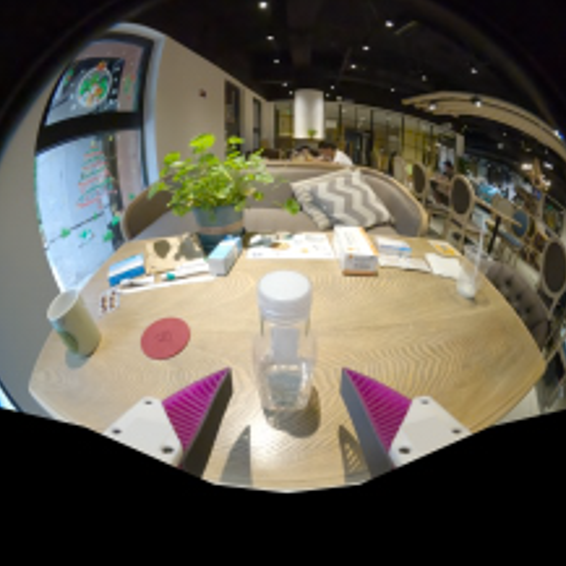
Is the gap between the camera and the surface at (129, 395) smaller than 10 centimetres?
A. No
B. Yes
A
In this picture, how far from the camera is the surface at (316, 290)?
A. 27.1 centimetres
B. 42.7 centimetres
B
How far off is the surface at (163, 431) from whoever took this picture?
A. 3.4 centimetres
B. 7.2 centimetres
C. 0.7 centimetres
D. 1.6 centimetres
B
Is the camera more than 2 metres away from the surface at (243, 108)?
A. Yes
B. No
A
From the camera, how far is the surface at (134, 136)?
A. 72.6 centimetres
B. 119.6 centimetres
B
